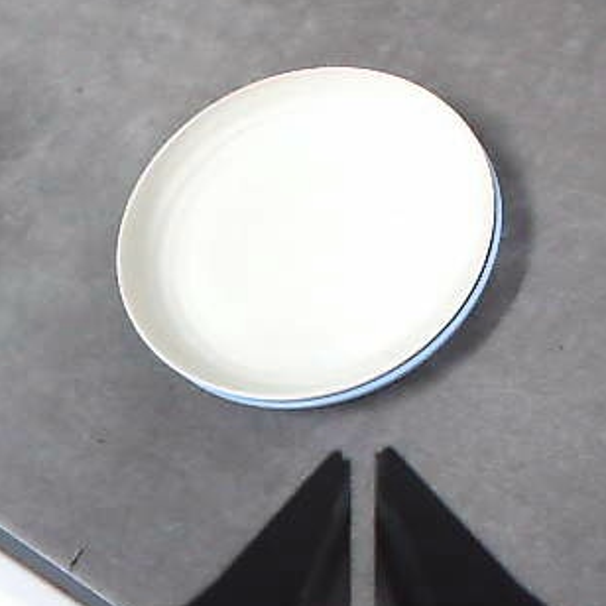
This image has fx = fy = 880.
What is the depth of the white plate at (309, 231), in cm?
46.1
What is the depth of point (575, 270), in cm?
43.9
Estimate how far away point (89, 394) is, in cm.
48.1
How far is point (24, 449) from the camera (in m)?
0.472
